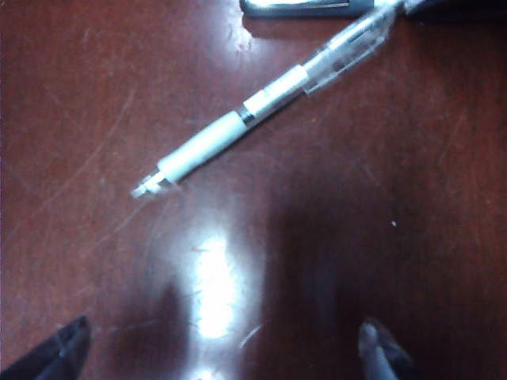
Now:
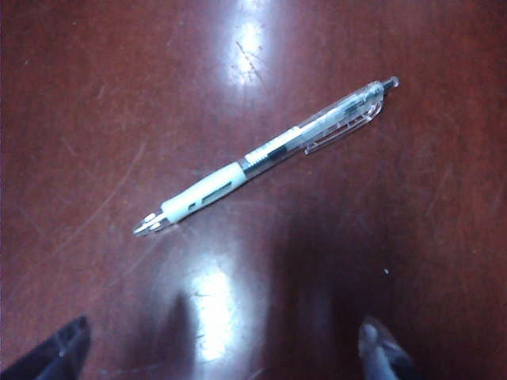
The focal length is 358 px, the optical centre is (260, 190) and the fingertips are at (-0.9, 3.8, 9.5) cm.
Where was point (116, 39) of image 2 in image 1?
out of view
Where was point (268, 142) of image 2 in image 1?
[267, 86]
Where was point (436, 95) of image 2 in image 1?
[450, 33]
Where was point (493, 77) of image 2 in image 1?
out of view
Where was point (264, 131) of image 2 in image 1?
[263, 74]
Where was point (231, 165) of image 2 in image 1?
[230, 115]
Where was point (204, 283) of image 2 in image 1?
[201, 238]
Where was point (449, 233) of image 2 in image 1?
[462, 183]
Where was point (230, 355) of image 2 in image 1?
[230, 310]
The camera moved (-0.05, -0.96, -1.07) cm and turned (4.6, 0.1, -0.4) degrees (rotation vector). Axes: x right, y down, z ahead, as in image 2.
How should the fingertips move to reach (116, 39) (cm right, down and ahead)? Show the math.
Match in image 1: out of view, so can't triangulate
Depth by eye ≈ 19.6 cm
Right of the camera = (x - centre x) · depth / focal length = (116 - 260) · 19.6 / 358 = -7.9 cm
Down from the camera = (y - centre y) · depth / focal length = (39 - 190) · 19.6 / 358 = -8.3 cm
From the fingertips = (right, down, depth) - fingertips = (-7.9, -8.3, 19.6) - (-0.9, 3.8, 9.5) = (-7.0, -12.1, 10.1) cm
Between the fingers? no
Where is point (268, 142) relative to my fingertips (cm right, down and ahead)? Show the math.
Match in image 1: (267, 86)
Lens distortion: small
With the camera's turn undone = (267, 86) rotated by (-4.6, -0.1, 0.4) degrees = (267, 117)
Shift in y = 117 - 142 = -25 px
Pixels from centre = 117 - 190 = -73 px
Depth = (focal length · move down - pixels from centre · move ahead) / shift = (358 · (-0.96) - (-73) · (-1.07)) / (-25) = (-343.68 - 78.11) / (-25) = -421.79 / (-25) = 16.9 cm
Right of the camera = (x - centre x) · depth / focal length = (268 - 260) · 16.9 / 358 = 0.4 cm
Down from the camera = (y - centre y) · depth / focal length = (142 - 190) · 16.9 / 358 = -2.3 cm
From the fingertips = (right, down, depth) - fingertips = (0.4, -2.3, 16.9) - (-0.9, 3.8, 9.5) = (1.3, -6.1, 7.4) cm
Between the fingers? no
